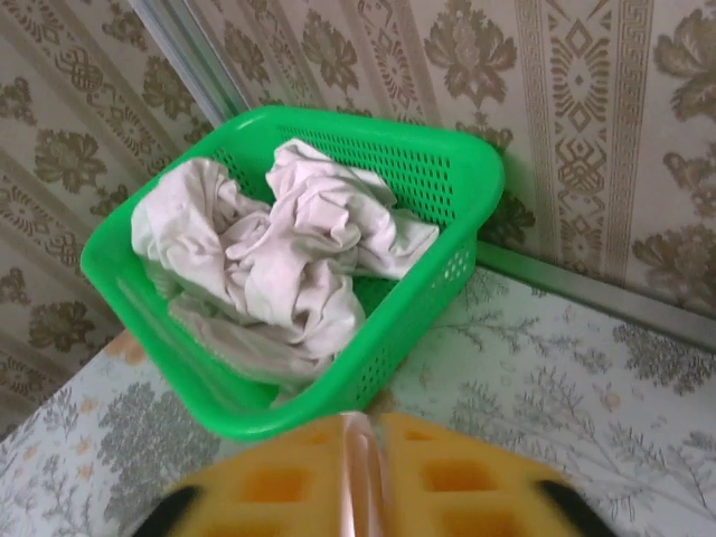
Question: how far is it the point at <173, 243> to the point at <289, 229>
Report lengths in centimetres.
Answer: Approx. 14.7 cm.

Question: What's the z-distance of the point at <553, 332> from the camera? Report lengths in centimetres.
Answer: Approx. 30.4 cm.

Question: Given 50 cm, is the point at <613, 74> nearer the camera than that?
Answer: Yes.

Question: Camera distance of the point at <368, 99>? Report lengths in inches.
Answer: Approx. 14.9 in.

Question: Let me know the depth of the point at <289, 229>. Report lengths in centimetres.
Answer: Approx. 35.0 cm.

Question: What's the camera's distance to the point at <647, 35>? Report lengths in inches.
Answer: Approx. 7.9 in.

